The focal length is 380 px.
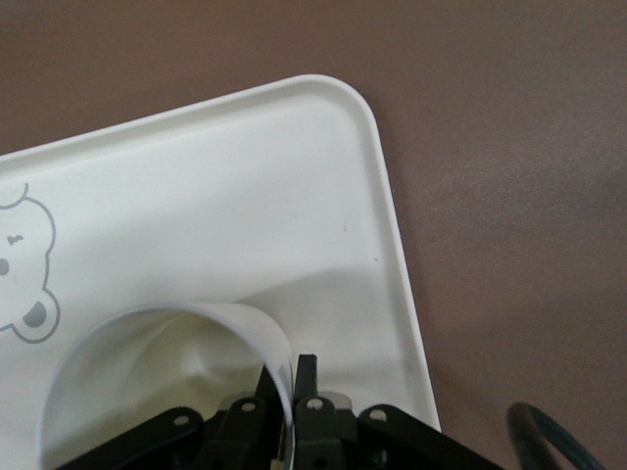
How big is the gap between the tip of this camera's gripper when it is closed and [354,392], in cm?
4.1

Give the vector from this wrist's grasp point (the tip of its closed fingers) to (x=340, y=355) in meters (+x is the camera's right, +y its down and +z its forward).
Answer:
(0.023, -0.001, 0.024)

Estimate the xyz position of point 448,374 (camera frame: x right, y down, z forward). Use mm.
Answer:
(64, 67, 183)

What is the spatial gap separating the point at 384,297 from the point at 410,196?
52 millimetres

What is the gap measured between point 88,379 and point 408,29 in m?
0.214

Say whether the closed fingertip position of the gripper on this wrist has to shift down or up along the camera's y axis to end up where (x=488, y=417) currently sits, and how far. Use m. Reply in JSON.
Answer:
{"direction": "down", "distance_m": 0.027}

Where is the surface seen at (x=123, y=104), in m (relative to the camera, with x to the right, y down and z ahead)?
(-0.107, -0.074, 0.209)

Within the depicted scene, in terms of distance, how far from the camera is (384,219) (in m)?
0.185

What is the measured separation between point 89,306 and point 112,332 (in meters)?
0.076

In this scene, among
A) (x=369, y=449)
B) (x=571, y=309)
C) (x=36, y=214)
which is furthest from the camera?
(x=36, y=214)

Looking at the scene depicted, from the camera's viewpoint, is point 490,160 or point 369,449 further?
point 490,160

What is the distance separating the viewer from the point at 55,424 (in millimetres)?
134

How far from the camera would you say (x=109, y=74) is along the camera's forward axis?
0.211m

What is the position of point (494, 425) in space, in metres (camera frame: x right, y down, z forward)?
(0.085, 0.090, 0.180)

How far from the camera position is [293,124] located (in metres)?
0.193

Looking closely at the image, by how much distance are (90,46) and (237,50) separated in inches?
3.42

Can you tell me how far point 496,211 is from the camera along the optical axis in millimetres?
183

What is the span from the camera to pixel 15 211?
213mm

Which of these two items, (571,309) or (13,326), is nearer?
(571,309)

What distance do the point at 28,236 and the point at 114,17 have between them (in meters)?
0.133

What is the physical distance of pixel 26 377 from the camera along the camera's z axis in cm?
21.0

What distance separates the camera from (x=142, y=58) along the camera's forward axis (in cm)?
20.9

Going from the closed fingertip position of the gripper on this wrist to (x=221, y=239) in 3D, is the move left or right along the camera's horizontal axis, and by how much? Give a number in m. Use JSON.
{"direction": "left", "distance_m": 0.038}

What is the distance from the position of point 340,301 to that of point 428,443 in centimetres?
9.6

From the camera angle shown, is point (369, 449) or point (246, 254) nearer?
point (369, 449)

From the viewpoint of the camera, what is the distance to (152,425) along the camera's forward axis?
0.107 m

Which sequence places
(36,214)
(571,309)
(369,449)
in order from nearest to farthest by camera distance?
(369,449)
(571,309)
(36,214)
